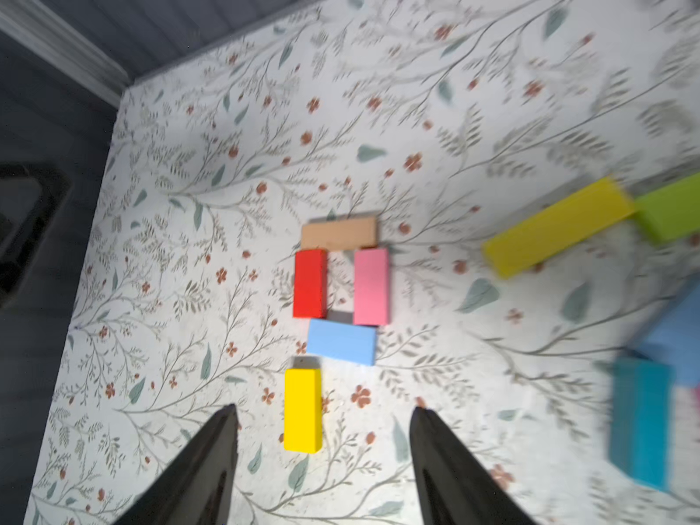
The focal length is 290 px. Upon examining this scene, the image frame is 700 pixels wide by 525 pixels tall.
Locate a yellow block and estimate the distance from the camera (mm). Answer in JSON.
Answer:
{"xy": [303, 410], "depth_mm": 251}

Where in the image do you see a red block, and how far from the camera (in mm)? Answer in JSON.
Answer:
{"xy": [310, 283], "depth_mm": 276}

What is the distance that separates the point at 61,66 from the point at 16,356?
1.403 feet

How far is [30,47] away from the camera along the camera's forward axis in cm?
40.2

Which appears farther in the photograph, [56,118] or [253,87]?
[56,118]

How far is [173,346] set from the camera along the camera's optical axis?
335 millimetres

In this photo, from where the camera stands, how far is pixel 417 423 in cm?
9.2

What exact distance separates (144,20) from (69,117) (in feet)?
0.634

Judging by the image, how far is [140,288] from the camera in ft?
1.235

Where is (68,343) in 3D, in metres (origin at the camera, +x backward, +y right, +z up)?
(-0.403, -0.416, -0.112)

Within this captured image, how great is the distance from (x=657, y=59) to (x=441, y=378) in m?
0.275

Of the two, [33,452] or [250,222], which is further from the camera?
[33,452]

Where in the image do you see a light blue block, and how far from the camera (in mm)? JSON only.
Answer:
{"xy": [341, 340], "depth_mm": 253}

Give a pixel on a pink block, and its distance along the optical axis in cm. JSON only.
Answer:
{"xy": [371, 287], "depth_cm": 25.5}

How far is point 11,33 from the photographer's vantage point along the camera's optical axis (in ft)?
1.258

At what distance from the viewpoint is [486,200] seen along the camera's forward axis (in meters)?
0.254

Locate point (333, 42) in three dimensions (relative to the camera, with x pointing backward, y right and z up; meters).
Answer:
(-0.355, -0.022, 0.251)

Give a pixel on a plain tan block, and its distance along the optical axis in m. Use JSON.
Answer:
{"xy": [338, 232], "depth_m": 0.279}

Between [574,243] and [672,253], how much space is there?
5.4cm

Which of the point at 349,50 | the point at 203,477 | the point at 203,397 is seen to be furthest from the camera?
the point at 349,50

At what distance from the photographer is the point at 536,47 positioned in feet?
0.883

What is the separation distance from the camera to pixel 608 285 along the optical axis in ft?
0.705
